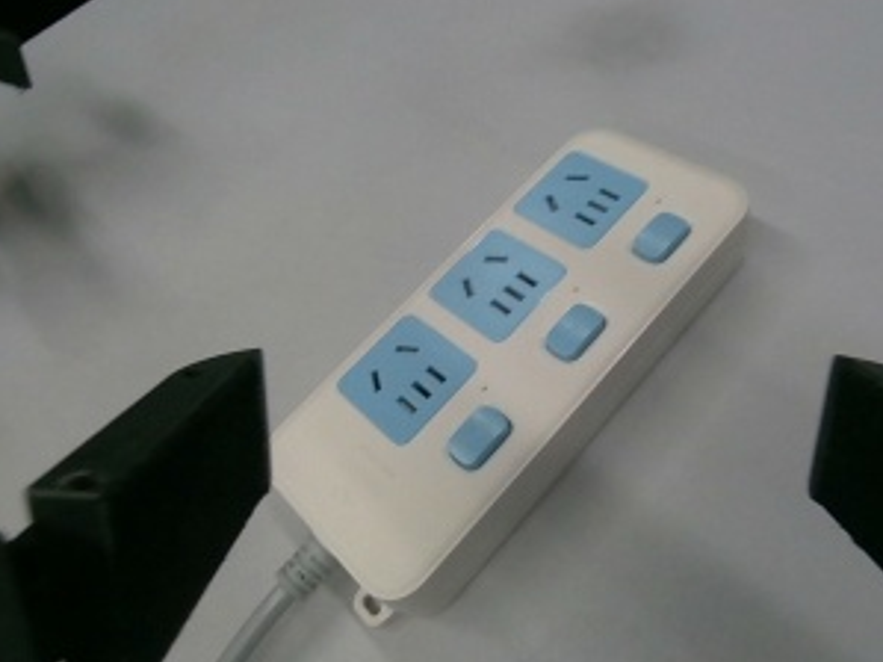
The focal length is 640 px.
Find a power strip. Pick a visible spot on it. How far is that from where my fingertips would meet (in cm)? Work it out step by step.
Where the fingertips would meet: at (525, 368), depth ≈ 11.2 cm
Power strip: at (515, 344), depth ≈ 19.3 cm
Forward = object depth − fingertip depth = 19.3 − 11.2 = 8.1 cm
Right of the fingertips ≈ 0.3 cm
Down from the fingertips ≈ -0.2 cm
Distance = √(forward² + right² + down²) = √(8.1² + 0.3² + (-0.2)²) = 8.1 cm
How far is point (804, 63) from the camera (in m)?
0.262
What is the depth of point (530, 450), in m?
0.175
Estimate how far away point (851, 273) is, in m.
0.209
